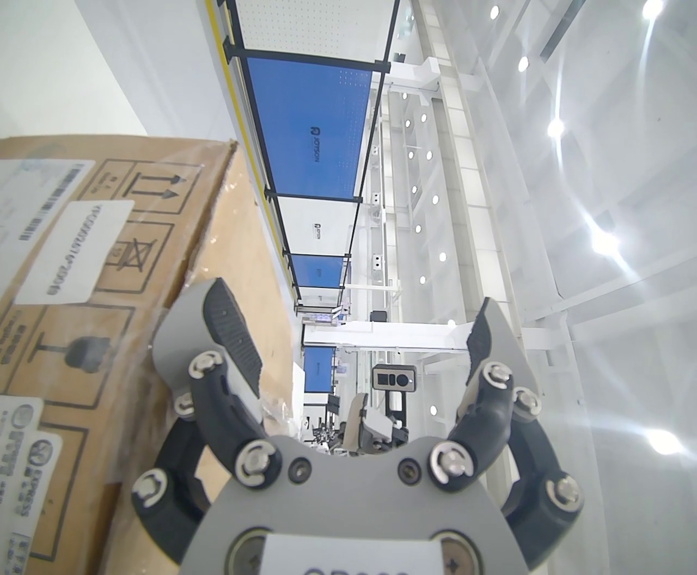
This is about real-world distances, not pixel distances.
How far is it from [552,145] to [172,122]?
5459mm

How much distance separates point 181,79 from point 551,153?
17.593 feet

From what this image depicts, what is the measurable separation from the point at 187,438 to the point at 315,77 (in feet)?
8.287

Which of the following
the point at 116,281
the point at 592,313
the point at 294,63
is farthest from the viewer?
the point at 592,313

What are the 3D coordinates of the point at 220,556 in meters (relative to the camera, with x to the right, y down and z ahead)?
(-0.025, 0.050, 0.044)

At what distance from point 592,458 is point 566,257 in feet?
9.868

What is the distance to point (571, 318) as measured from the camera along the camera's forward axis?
3983 millimetres

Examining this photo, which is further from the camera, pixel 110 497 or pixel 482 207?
pixel 482 207

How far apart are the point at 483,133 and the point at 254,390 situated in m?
7.315

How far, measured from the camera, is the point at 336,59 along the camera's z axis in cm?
183.6

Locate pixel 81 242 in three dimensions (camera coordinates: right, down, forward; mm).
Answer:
(-103, -17, 92)

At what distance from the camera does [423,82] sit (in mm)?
6089

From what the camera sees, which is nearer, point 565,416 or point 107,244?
point 107,244

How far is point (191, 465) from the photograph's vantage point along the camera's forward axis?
0.236 feet

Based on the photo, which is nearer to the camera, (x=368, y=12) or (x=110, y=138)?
(x=110, y=138)

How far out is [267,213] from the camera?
11.043ft

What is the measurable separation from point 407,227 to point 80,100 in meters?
7.870

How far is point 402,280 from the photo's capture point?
745.2 cm

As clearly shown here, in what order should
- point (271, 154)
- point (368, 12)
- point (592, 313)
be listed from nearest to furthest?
point (368, 12)
point (271, 154)
point (592, 313)

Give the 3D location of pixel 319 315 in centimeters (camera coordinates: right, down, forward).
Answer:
(-87.8, 70.2, 655.1)

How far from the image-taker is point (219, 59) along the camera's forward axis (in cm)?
168.4

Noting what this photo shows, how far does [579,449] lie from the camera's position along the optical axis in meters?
3.584

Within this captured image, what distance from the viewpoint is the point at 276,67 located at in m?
1.878
